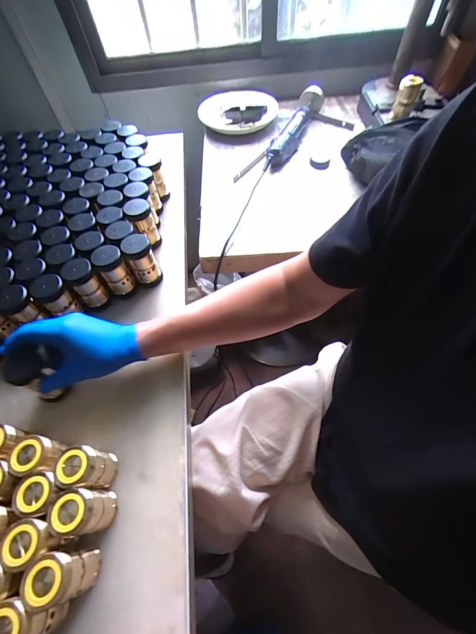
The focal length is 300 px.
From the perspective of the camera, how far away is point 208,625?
2.546 ft

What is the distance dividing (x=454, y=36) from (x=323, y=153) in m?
0.388

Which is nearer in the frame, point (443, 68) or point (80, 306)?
point (80, 306)

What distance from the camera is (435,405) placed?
26.8 cm

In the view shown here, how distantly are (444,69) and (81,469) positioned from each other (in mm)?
1103

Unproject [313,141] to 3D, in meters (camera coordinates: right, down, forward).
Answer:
(0.181, -0.424, 0.723)

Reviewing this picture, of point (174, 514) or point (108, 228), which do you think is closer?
point (174, 514)

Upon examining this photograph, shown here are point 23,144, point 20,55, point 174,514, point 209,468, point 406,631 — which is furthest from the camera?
point 406,631

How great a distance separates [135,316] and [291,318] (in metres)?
0.253

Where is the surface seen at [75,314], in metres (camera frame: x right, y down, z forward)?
(-0.208, -0.003, 0.383)

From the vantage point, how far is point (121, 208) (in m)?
0.505

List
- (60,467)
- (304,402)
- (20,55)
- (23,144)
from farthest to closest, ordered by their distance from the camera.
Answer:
(20,55) > (23,144) > (304,402) > (60,467)

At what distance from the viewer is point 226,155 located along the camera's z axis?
73.2 centimetres

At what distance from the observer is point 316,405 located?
0.449 meters

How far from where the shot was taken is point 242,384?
1199mm

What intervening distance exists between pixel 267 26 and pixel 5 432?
0.888 meters

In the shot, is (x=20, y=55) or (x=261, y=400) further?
(x=20, y=55)

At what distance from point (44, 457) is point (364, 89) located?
0.974 m

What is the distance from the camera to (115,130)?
630 mm

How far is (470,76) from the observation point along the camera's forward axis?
74.4cm

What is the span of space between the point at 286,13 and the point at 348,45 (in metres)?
0.176

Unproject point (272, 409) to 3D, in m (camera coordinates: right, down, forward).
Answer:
(0.053, 0.141, 0.457)

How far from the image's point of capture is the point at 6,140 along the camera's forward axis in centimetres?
63.6
